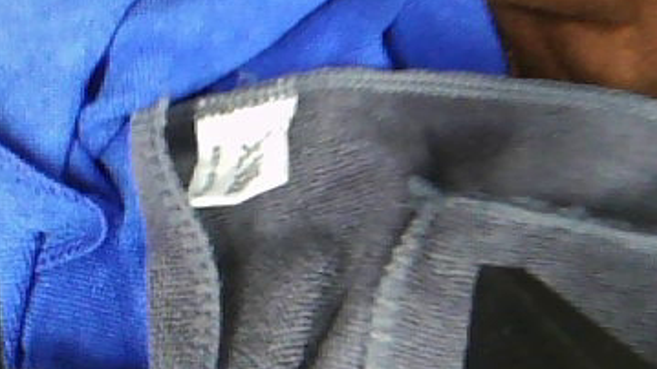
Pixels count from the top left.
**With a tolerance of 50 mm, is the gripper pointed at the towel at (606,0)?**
no

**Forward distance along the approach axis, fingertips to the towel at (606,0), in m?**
The towel at (606,0): 0.134 m.

